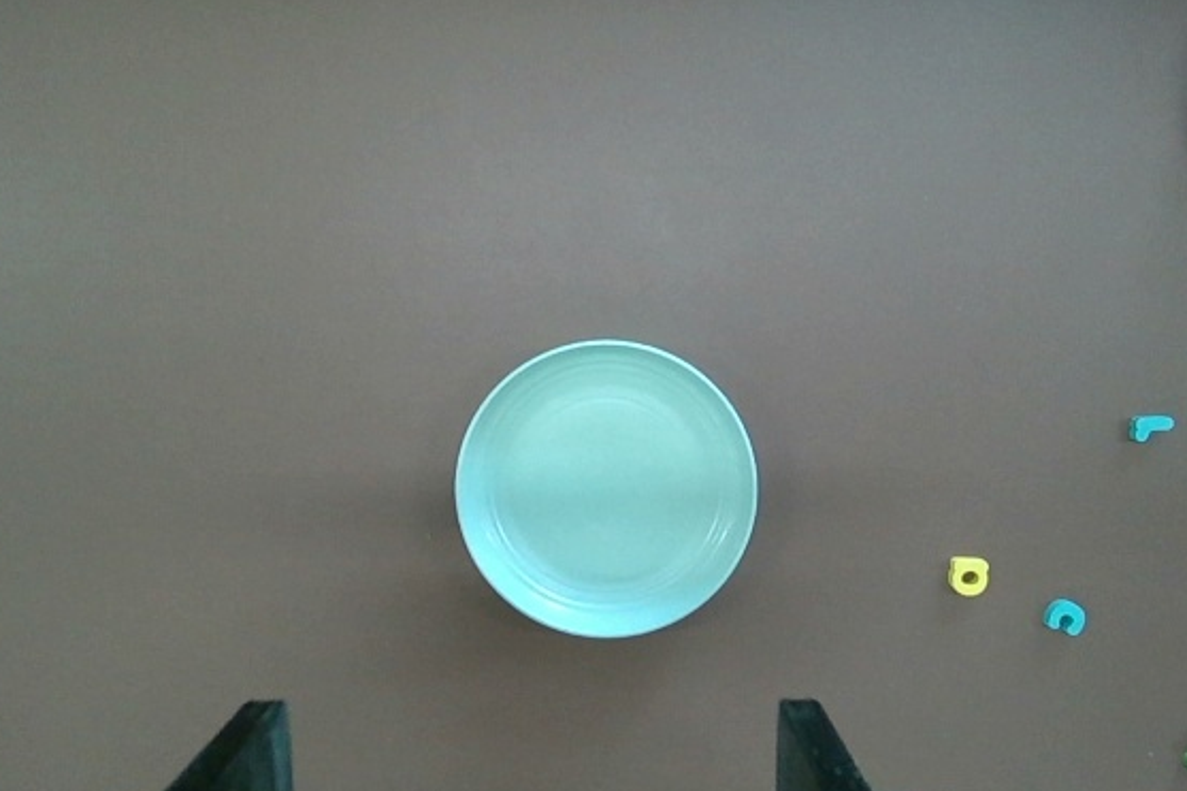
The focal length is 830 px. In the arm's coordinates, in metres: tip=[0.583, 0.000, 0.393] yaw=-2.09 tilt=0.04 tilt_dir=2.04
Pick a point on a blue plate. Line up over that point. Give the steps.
Blue plate: at (608, 470)
Spot straight below the gripper: (587, 426)
Offset right in the picture ≈ 0.014 m
Offset up in the picture ≈ -0.030 m
Picture right, in the arm's axes = (cos(yaw), sin(yaw)) = (cos(-2.09), sin(-2.09)) = (-0.496, -0.868)
Picture up, in the arm's axes = (-sin(yaw), cos(yaw)) = (0.868, -0.496)
Move = offset right · picture right + offset up · picture up = 0.014 · (-0.496, -0.868) + (-0.030) · (0.868, -0.496) = (-0.033, 0.003) m
Target = tip + move = (0.583, 0.000) + (-0.033, 0.003) = (0.550, 0.003) m
Length of the move = √((-0.033)² + 0.003²) = 0.033 m
Lined up already (within 0.02 m)? 0.033 ≥ 0.02, so no
